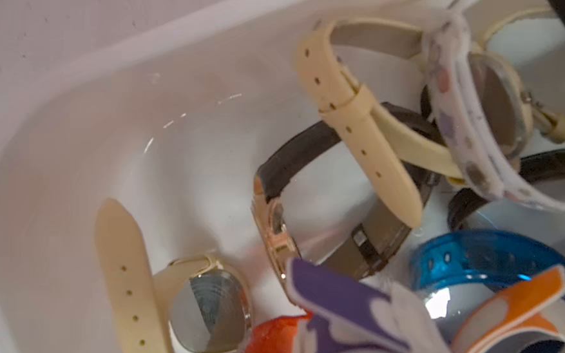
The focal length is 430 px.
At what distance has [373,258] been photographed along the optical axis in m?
0.150

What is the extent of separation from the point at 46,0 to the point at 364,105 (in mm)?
133

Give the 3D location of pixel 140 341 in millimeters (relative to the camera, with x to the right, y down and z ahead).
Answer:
(-41, 44, 126)

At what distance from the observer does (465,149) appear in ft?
0.368

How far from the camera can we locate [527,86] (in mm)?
148

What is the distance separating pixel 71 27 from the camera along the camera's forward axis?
0.164 meters

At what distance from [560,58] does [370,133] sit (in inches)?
3.21

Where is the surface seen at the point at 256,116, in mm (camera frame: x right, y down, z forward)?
(-10, -21, 161)

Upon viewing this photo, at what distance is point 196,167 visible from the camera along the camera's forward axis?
0.168 meters

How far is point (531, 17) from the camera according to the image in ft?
0.461

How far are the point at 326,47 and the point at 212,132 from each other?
0.069 metres

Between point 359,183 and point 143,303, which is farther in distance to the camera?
point 359,183

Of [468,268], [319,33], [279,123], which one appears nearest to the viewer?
[319,33]

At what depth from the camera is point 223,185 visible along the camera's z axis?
16.9cm

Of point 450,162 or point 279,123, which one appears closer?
point 450,162

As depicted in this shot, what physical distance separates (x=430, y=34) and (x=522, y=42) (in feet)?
0.168

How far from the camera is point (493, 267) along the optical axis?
13.5 centimetres

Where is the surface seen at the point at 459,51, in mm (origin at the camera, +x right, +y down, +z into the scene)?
(45, -30, 109)

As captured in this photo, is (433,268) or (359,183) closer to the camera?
(433,268)

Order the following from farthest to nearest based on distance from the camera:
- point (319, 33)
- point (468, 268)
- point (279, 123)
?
point (279, 123) > point (468, 268) > point (319, 33)

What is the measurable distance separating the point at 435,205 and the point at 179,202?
9.8 centimetres

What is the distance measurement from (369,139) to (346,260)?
0.056 meters

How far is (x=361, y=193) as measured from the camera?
0.162 metres
